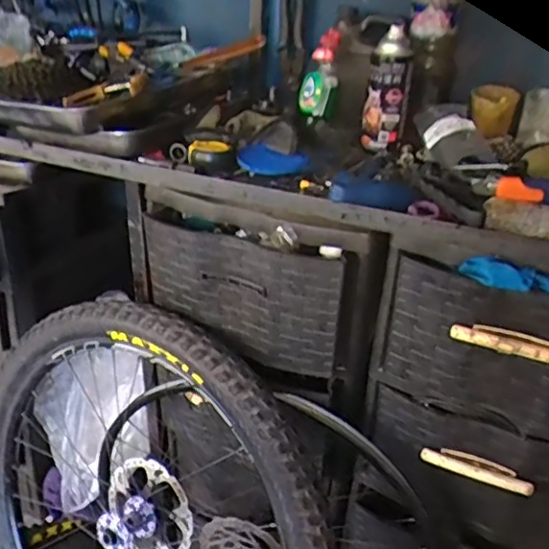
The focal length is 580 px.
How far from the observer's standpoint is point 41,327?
927 millimetres

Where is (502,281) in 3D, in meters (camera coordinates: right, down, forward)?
(0.253, 0.008, 0.643)

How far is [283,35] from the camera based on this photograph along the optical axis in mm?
1039

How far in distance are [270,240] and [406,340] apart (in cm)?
21.8

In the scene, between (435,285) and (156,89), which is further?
(156,89)

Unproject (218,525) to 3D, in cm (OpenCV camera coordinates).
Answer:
(-8.8, 39.4, 91.1)

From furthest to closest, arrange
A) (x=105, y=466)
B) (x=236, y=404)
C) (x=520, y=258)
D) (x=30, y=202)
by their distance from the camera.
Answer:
(x=30, y=202) → (x=105, y=466) → (x=236, y=404) → (x=520, y=258)

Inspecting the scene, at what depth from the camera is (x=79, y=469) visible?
3.467 feet

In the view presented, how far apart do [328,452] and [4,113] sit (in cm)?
68.7

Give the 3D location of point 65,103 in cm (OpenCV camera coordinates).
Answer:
(-28.5, -23.4, 79.1)

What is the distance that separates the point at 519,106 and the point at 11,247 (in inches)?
34.77

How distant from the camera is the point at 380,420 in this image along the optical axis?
83.0cm

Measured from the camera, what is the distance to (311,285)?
734 mm

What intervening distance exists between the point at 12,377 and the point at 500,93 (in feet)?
3.015

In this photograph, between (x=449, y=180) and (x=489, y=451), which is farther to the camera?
(x=489, y=451)

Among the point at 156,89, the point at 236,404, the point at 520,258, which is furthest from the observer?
the point at 156,89

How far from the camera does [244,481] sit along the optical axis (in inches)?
38.36

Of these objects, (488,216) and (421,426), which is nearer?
(488,216)

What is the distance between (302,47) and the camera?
3.353 feet

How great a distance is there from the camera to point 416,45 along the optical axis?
2.858 feet

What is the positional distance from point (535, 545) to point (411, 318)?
400 mm

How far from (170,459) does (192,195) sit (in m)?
0.550

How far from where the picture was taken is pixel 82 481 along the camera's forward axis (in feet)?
3.471
